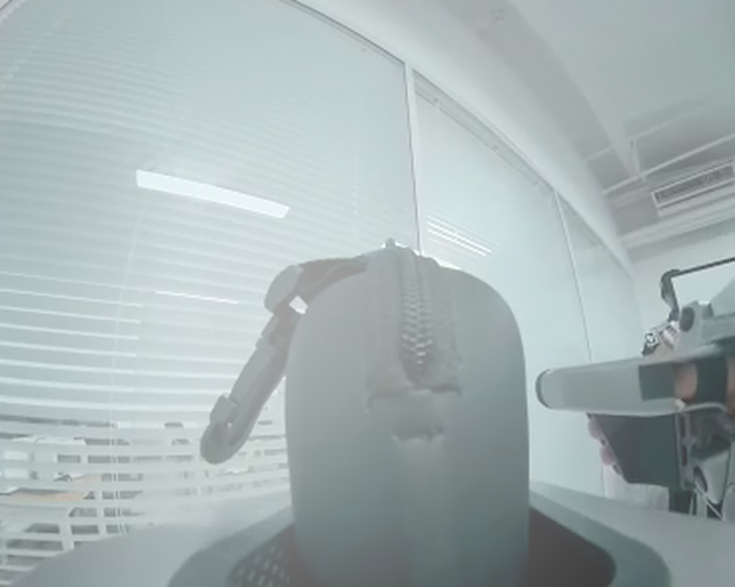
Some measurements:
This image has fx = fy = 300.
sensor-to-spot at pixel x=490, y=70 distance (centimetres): 149
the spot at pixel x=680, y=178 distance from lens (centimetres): 195
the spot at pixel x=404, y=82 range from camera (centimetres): 89
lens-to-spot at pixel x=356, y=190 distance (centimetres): 65
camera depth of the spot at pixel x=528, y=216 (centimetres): 117
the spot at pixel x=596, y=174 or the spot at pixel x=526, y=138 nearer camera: spot at pixel x=526, y=138
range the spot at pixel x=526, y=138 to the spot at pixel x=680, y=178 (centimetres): 221
